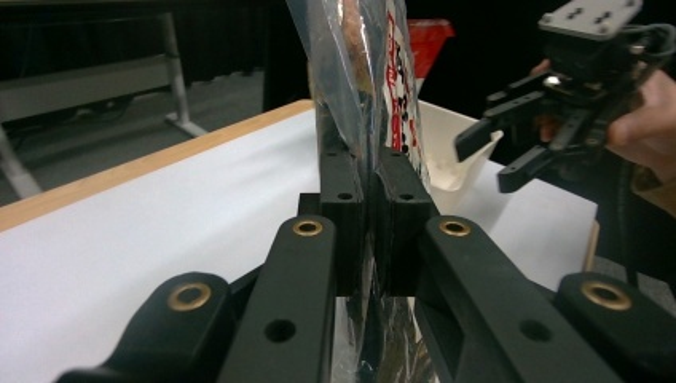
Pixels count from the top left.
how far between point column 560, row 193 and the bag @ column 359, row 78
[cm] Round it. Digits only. 55
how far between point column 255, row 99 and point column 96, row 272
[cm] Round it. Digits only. 222
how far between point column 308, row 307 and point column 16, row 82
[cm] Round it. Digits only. 186
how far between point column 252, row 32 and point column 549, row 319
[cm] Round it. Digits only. 286
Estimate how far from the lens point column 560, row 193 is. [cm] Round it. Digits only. 53
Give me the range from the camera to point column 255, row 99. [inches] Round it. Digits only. 95
